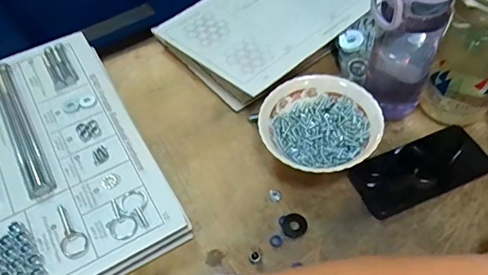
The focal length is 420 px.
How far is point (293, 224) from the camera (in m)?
0.495
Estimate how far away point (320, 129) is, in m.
0.508
